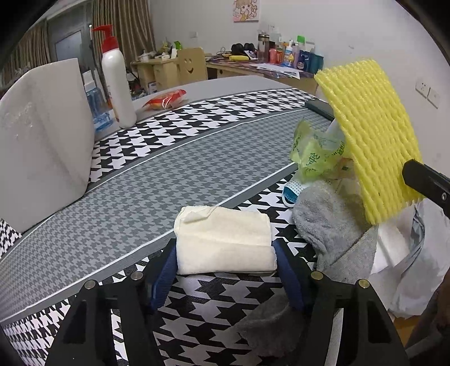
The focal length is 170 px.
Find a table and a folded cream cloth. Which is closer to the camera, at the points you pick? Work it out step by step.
Table: at (157, 180), depth: about 17.0 cm
Folded cream cloth: at (224, 243), depth: about 11.2 cm
Comparison: 11.2 < 17.0
Closer to the camera: folded cream cloth
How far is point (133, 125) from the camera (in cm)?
25.3
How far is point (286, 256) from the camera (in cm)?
9.3
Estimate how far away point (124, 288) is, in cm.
6.2
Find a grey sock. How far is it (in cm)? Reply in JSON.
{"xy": [326, 222], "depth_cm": 11.6}
